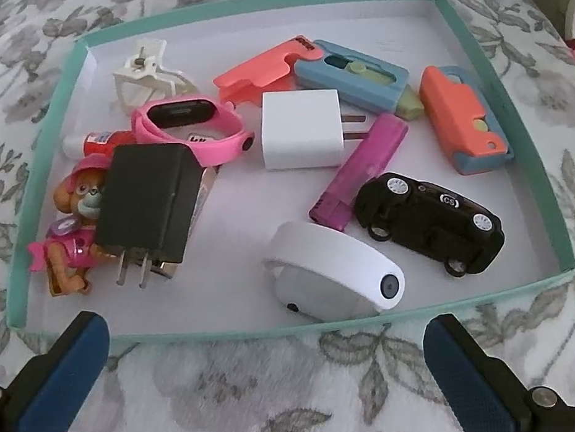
Measured from the camera, is the small lens farther or closer than the pink wristband watch? Closer.
In relation to the small red-and-white tube, is the pink wristband watch right or left in the image? Right.
what move in the camera's directions, left/right, up/down and forward/back, gets the black wall charger located at 148,210 to where the shallow teal-rimmed tray located at 52,139 is? Report lengths in cm. Left 9.3 centimetres, up 4.7 centimetres and forward 6.6 centimetres.
The black wall charger stays where it is. Does the small red-and-white tube need to move up or down in the image to get there? Down.
